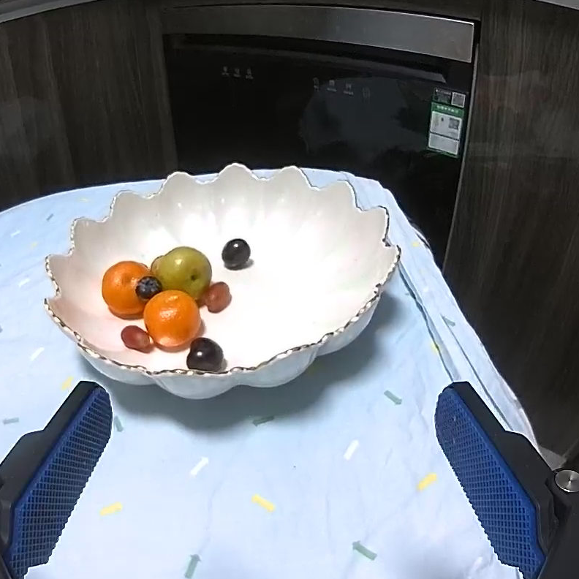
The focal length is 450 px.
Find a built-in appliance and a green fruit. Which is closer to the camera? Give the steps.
Built-in appliance: at (319, 104), depth ~ 62.0 cm
Green fruit: at (183, 269), depth ~ 35.9 cm
Comparison: 35.9 < 62.0
Answer: green fruit
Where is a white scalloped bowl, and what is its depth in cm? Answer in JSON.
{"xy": [304, 229], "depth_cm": 43.0}
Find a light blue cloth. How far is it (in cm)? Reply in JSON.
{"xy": [231, 485], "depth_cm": 24.6}
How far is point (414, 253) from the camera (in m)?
0.422
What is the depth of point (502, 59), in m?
0.412
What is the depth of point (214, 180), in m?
0.466
